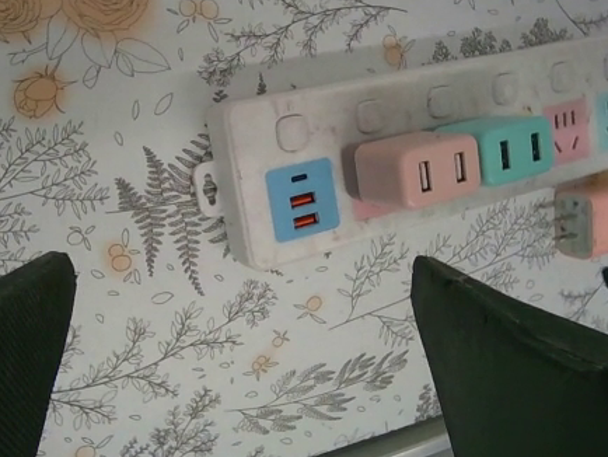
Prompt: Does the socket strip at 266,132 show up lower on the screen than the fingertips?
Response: no

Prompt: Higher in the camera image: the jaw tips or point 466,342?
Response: the jaw tips

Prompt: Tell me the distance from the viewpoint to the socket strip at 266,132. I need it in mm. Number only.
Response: 243

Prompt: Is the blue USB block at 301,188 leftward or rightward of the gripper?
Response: right

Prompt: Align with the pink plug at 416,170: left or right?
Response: right

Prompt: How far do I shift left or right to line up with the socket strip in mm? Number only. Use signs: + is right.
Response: +11

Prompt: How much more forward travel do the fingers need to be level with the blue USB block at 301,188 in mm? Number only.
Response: 84

